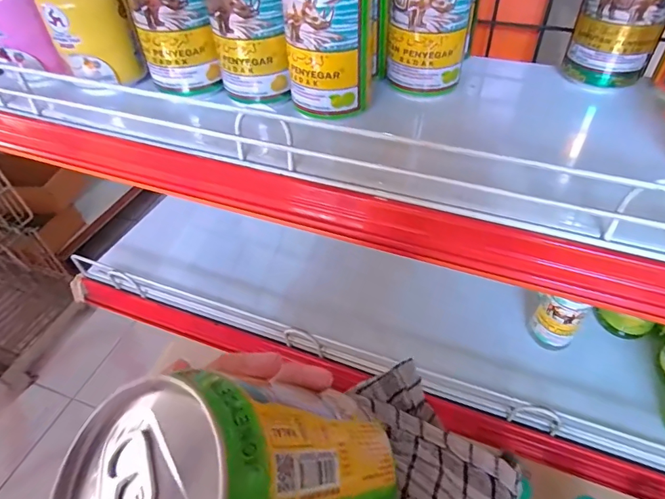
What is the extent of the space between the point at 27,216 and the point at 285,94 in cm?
108.1

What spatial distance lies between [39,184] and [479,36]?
1261 mm

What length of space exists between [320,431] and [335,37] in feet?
0.796

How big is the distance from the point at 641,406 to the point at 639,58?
1.083 ft

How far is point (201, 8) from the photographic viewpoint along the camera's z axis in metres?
0.314

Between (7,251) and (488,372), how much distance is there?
118.8cm

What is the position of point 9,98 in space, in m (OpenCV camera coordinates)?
(-0.278, -0.132, 0.367)

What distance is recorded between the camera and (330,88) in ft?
0.986

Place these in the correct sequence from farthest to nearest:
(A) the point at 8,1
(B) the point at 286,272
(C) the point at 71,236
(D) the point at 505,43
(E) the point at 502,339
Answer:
(C) the point at 71,236 > (B) the point at 286,272 > (E) the point at 502,339 > (D) the point at 505,43 > (A) the point at 8,1

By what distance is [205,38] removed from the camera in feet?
1.076

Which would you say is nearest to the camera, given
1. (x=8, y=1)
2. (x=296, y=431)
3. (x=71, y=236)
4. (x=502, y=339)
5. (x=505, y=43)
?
(x=296, y=431)

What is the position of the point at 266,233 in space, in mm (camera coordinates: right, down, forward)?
(-97, -27, 629)

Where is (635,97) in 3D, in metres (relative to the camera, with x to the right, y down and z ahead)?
(0.275, -0.138, 0.352)

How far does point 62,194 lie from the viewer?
4.314 feet

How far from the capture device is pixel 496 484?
0.202m

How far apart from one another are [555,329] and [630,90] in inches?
9.48

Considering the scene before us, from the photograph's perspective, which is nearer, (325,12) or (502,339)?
(325,12)

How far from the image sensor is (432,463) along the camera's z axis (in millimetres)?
201

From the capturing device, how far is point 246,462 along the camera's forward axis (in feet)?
0.364

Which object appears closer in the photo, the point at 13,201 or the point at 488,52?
the point at 488,52

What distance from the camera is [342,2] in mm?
259

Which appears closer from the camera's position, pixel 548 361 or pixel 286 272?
pixel 548 361

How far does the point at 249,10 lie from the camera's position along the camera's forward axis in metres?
0.288
